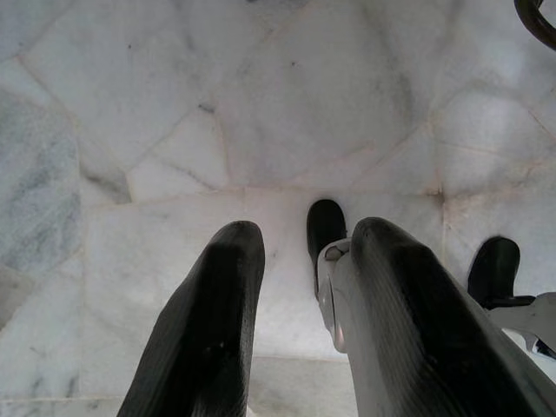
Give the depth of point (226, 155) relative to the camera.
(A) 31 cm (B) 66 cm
B

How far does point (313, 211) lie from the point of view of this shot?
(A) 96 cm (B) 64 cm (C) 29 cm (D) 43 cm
B

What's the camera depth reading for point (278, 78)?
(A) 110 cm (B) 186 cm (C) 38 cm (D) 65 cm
D

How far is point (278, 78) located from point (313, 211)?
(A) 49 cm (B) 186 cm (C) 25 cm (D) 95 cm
C

